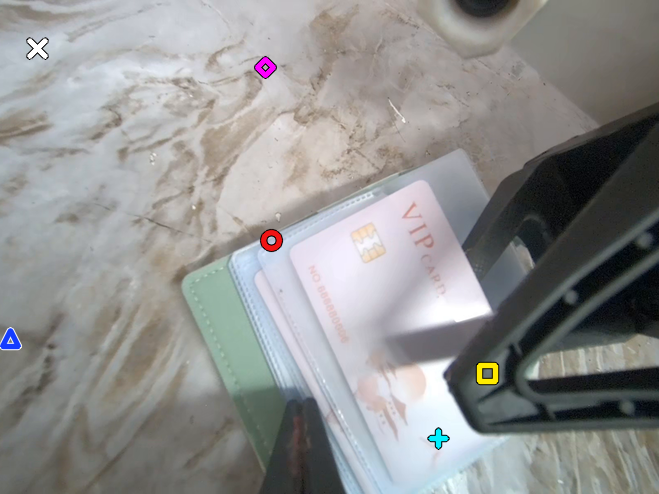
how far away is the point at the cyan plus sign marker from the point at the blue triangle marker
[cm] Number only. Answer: 14.1
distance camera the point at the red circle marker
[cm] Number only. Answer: 10.2
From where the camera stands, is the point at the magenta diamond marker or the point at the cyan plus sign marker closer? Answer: point at the cyan plus sign marker
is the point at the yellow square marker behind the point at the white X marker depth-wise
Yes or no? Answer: no
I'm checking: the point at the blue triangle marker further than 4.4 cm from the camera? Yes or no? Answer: yes
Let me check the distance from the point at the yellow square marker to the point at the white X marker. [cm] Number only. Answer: 20.5
